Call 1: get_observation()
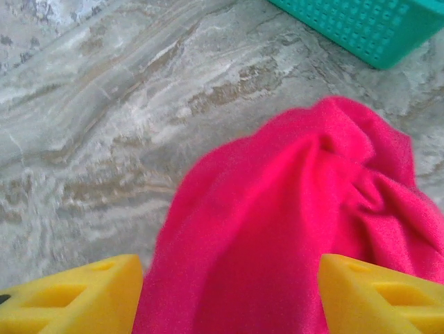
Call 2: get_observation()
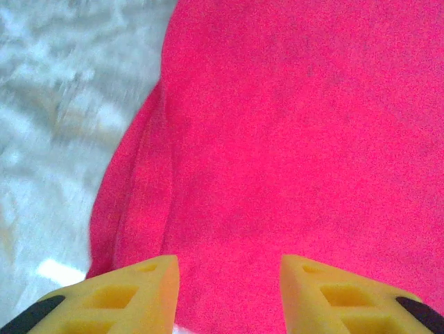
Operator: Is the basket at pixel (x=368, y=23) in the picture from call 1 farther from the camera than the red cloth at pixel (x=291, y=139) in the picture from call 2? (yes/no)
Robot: yes
